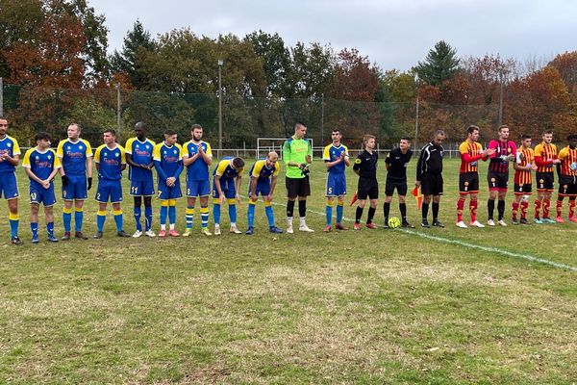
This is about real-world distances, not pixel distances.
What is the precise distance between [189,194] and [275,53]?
58.2 meters

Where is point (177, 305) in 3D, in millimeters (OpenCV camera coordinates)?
(-1110, 1129, 4930)

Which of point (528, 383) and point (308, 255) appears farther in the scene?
point (308, 255)

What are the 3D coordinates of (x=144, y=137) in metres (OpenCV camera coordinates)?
(-2.58, -0.99, 8.86)

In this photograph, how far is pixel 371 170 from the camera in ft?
31.1

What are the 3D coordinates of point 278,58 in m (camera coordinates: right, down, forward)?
(-1.32, -17.48, 64.25)

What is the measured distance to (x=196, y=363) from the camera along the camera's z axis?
3668 mm

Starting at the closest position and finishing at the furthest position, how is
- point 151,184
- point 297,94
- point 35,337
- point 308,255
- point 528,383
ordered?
point 528,383
point 35,337
point 308,255
point 151,184
point 297,94

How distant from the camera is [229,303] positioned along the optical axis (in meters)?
5.00

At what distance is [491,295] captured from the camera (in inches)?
209

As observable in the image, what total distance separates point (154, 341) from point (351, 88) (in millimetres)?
57589

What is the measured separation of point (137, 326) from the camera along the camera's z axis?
4.36 meters

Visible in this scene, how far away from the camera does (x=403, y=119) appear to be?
4481cm

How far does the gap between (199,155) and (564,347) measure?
21.2 ft

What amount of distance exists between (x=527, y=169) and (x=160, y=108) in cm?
2906

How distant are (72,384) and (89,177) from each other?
5644 millimetres

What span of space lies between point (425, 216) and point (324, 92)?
175 ft

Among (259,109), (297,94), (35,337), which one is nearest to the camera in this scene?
(35,337)

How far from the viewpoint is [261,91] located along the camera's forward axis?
5912 cm

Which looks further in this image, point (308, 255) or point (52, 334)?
point (308, 255)

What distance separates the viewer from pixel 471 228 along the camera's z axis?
9586mm

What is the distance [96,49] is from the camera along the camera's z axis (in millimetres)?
49719

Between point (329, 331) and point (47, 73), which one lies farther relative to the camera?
point (47, 73)
